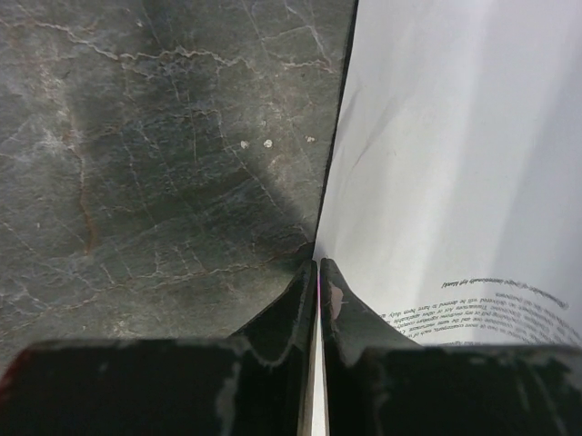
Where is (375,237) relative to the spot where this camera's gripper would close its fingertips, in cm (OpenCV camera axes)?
(2.3, -1.1, 0.5)

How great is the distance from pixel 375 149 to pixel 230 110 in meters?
0.052

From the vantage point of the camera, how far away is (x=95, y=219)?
11.7 cm

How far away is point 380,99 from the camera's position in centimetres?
12.7

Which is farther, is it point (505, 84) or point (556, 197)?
point (556, 197)

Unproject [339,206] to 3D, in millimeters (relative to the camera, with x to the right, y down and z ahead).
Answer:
(18, -4, 142)

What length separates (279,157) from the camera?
0.125 meters

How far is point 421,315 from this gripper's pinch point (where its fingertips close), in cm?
7.0

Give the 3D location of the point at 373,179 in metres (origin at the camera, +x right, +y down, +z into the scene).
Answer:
(0.030, -0.014, 0.141)

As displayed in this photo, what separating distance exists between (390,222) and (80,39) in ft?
0.373

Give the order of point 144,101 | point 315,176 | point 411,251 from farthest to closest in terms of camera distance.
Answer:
point 411,251 → point 315,176 → point 144,101

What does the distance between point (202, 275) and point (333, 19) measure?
91mm

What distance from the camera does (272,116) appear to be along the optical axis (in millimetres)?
118

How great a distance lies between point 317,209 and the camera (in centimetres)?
13.9

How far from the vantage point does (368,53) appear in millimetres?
119

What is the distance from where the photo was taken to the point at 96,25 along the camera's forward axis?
9.5 centimetres

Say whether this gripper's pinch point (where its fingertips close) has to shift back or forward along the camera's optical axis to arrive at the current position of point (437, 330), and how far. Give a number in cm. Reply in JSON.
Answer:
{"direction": "forward", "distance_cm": 4.6}

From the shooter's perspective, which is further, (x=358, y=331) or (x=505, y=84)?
(x=505, y=84)

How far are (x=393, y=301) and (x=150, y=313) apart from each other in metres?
0.101

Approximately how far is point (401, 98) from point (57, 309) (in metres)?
0.129

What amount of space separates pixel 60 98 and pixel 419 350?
0.340 ft

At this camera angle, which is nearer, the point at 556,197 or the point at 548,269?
the point at 556,197

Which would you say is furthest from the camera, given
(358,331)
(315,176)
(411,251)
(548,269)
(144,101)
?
(548,269)

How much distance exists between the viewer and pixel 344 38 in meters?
0.113

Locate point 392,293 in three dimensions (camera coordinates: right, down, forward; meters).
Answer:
(0.045, 0.034, 0.172)

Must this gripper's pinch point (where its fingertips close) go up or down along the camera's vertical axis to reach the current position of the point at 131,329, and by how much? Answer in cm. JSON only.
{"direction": "down", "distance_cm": 1.9}

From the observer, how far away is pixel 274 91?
0.375 feet
